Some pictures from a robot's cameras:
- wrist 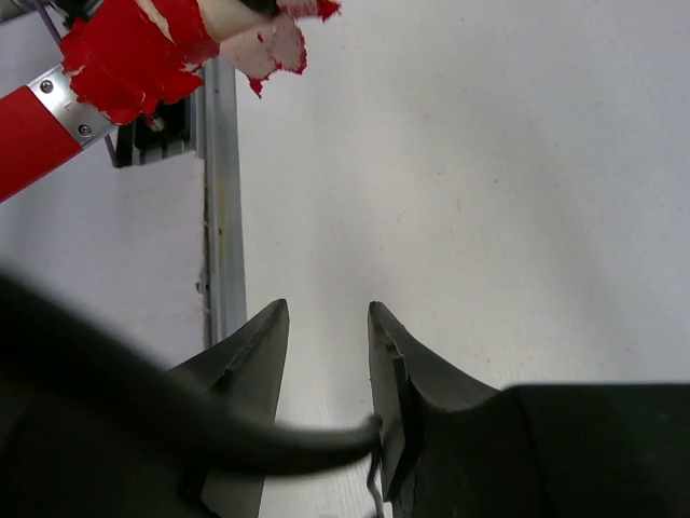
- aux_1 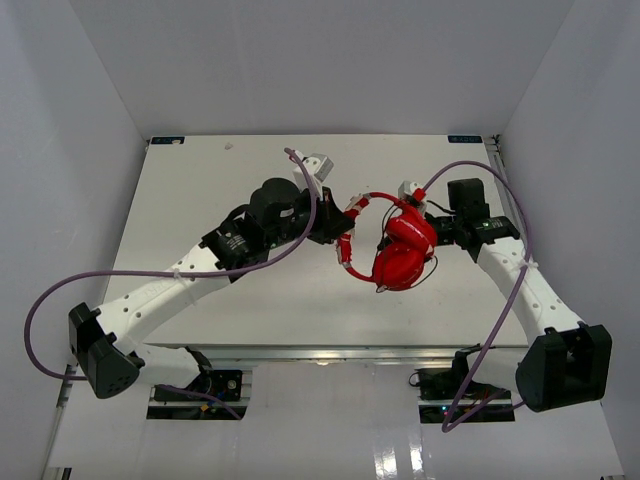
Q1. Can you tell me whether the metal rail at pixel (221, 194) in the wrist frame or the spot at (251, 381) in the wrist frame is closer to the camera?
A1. the spot at (251, 381) in the wrist frame

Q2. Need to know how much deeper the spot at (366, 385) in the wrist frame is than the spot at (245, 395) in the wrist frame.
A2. 252 mm

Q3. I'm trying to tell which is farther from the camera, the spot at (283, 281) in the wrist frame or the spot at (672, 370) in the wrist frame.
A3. the spot at (283, 281) in the wrist frame

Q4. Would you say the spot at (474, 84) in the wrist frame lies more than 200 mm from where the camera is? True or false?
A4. true

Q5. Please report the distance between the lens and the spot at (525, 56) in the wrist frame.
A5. 409 mm

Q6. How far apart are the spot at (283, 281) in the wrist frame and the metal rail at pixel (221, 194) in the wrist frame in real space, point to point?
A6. 129 mm

